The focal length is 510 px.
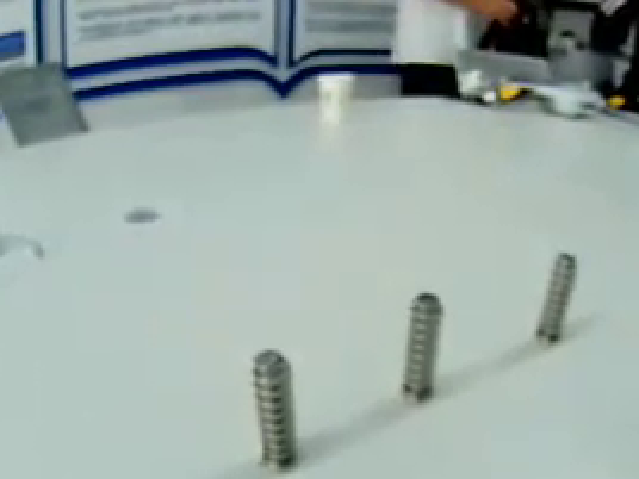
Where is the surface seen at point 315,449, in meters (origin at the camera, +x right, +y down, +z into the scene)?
(-0.003, 0.097, 0.220)

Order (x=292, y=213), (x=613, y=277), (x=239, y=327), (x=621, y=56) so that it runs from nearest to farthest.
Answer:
1. (x=239, y=327)
2. (x=613, y=277)
3. (x=292, y=213)
4. (x=621, y=56)

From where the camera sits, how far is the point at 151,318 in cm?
32.6

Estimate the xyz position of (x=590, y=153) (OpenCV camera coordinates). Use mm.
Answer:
(476, -163, 801)

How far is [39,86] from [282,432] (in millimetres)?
1536

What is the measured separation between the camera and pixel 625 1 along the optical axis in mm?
1779

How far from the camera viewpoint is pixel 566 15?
8.339ft

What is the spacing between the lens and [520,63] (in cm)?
145.0

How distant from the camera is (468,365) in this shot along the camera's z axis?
27.4 cm

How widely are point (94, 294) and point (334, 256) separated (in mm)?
194

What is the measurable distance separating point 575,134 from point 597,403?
89.9cm

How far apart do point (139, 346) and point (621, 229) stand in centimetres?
47.4

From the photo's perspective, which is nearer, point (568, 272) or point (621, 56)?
point (568, 272)

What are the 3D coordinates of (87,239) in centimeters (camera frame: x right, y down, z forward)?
(-22.5, -0.4, 45.2)

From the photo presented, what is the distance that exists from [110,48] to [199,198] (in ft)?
5.687

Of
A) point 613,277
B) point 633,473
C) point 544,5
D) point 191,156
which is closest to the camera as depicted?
point 633,473

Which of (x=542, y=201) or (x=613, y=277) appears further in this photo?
(x=542, y=201)

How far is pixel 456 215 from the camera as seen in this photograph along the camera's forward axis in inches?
19.34

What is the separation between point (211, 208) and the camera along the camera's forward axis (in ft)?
1.690

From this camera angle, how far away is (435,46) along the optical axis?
176.3 cm

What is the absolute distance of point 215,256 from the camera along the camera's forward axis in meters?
0.413

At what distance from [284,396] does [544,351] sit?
0.176m

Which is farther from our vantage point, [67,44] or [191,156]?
[67,44]
